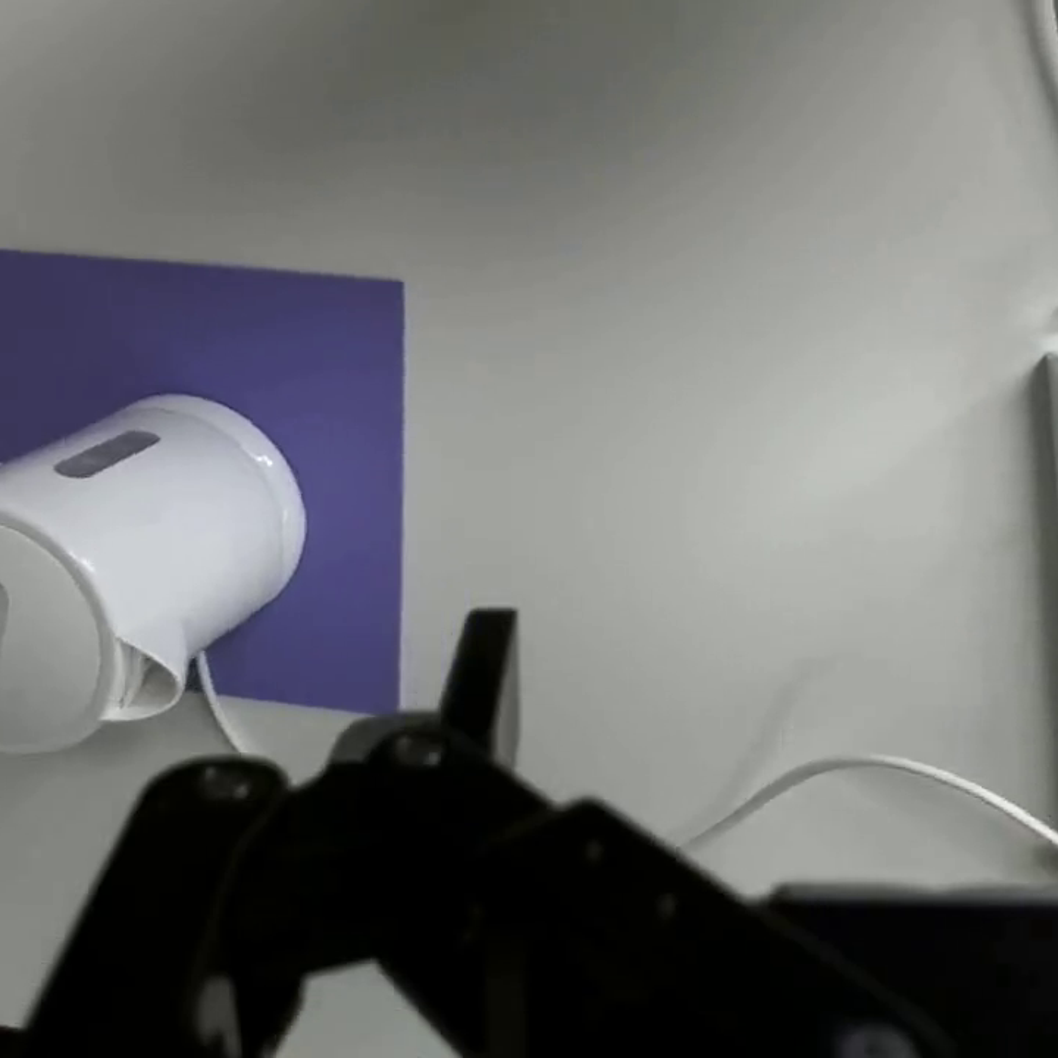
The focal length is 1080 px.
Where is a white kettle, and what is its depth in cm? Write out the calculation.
Pixel: (40, 575)
Endpoints: (25, 456), (96, 728)
Size in pixels = √((96 − 25)² + (728 − 456)²) = 281 px
Real size ≈ 13.3 cm
Depth = focal length × real size ÷ size in pixels = 1080 × 13.3 ÷ 281 = 51.1 cm
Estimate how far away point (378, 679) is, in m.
0.655
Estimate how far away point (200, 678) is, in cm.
66.8
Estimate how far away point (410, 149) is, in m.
0.552
